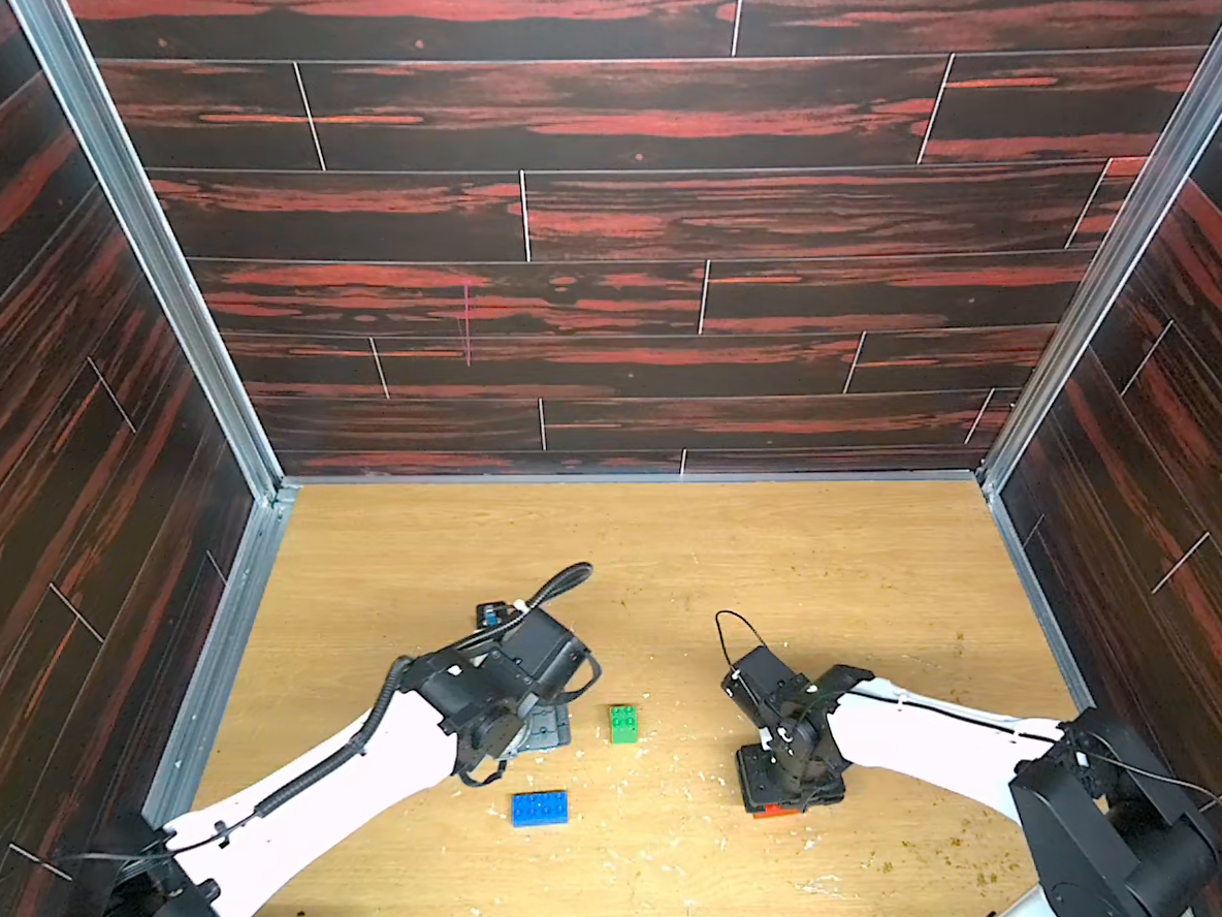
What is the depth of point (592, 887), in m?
0.839
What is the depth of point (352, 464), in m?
1.234
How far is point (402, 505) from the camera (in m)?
1.203
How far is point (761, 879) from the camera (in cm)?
84.4
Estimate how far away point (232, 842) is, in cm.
44.2
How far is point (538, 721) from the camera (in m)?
0.732
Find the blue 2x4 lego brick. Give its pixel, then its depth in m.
(545, 809), 0.869 m
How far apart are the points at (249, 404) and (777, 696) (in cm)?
88.9
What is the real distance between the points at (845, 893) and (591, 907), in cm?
28.0
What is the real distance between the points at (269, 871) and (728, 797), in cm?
58.5
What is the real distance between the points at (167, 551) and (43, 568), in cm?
21.3
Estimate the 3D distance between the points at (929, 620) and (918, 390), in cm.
33.6
